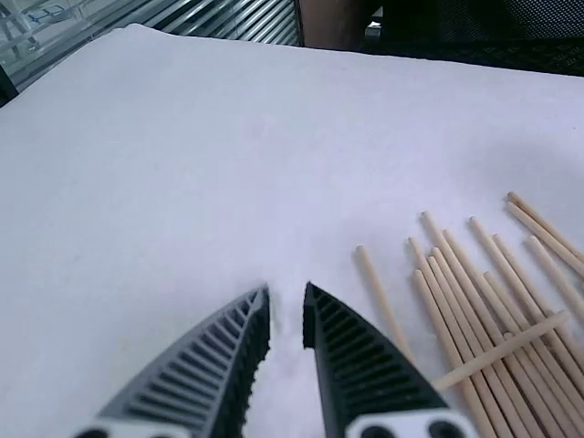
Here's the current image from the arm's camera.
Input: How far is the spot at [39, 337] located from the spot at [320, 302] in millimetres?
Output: Close to 197 mm.
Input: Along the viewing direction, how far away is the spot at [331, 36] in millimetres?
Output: Approximately 997 mm.
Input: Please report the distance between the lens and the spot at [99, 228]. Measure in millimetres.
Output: The camera is 294 mm from the spot at [99, 228].
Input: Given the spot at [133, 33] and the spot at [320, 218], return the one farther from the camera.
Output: I'd go with the spot at [133, 33].
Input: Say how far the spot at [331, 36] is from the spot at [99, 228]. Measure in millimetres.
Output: ~865 mm
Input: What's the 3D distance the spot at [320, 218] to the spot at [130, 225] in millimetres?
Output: 135 mm
